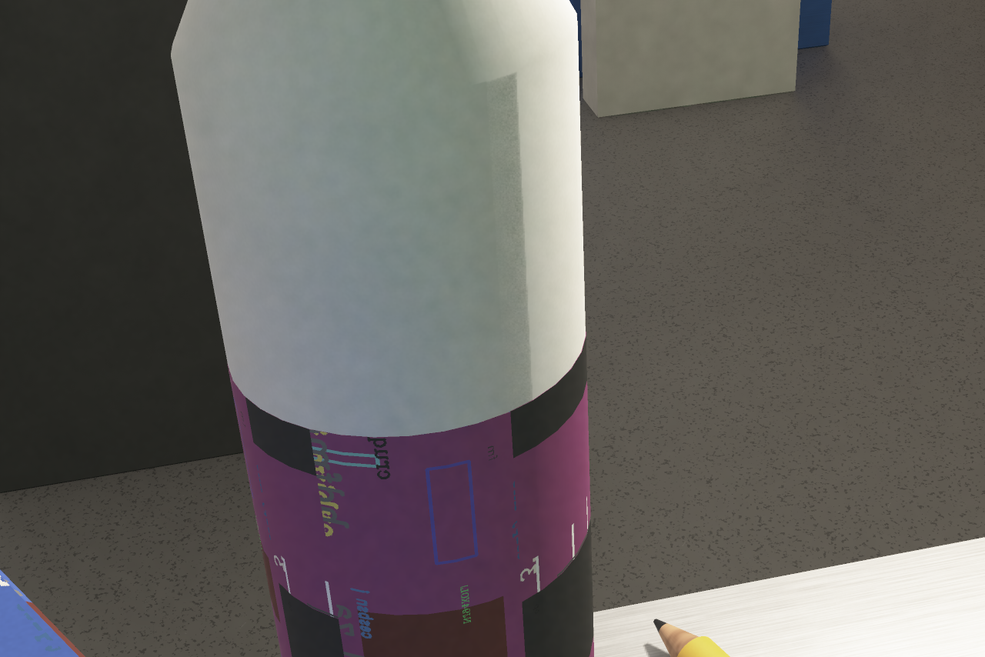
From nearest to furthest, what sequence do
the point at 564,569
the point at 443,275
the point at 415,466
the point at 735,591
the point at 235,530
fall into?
the point at 443,275, the point at 415,466, the point at 564,569, the point at 735,591, the point at 235,530

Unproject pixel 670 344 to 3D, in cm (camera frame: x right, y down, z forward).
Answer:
(24.3, 2.2, 184.2)

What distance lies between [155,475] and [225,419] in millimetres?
110

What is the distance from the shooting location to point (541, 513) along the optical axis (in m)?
0.322

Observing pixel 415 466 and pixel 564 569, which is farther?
pixel 564 569

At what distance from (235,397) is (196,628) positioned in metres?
1.152

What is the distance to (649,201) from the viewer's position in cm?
223.5

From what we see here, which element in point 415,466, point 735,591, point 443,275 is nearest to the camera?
point 443,275

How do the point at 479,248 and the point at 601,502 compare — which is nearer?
the point at 479,248

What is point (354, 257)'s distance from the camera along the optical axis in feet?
0.895

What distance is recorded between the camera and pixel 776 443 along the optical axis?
163.1cm

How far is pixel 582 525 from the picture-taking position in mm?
344

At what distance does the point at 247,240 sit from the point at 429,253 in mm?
39

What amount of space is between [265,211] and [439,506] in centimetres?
7.9

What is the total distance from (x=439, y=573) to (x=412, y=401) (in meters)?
0.048

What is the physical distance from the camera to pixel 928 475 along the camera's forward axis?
5.123 ft

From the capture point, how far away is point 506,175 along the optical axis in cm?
27.4

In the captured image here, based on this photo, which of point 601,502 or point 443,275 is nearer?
point 443,275

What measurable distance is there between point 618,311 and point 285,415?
64.66 inches

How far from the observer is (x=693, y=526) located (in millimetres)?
1505

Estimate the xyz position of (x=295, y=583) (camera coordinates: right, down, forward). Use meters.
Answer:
(-0.049, 0.063, 0.332)

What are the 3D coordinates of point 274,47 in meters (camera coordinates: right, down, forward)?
(-0.042, -0.054, 0.259)

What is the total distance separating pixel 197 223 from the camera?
59.55 inches
